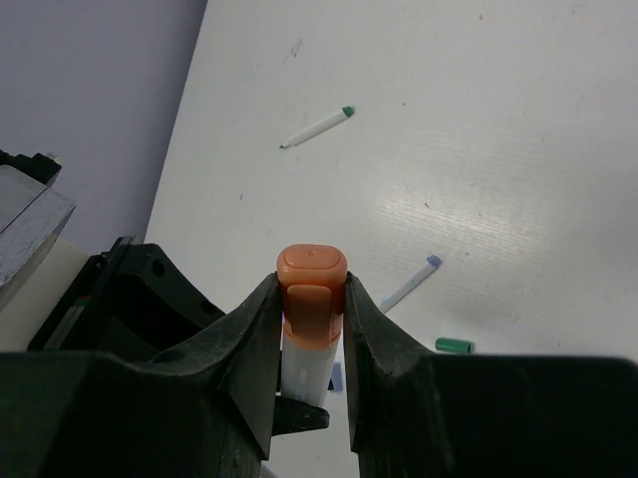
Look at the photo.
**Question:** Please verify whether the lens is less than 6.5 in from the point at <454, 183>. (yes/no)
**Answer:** no

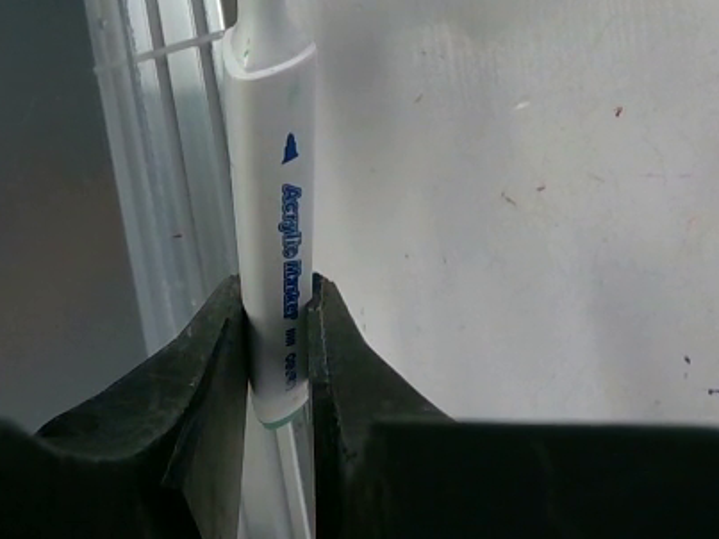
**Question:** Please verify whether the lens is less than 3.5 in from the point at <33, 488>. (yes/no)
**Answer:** yes

